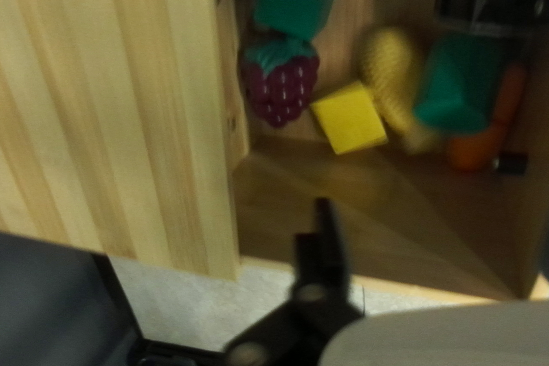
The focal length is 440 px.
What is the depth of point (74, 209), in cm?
22.8
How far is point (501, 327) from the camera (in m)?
0.078
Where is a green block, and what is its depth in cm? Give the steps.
Pixel: (293, 8)
Edges: (254, 14), (328, 14)
Apparent span = 328 - 254 = 74 px
Actual span ~ 4.2 cm
Distance = focal length * actual span / apparent span = 440 * 4.2 / 74 = 25.0 cm
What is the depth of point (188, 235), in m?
0.214
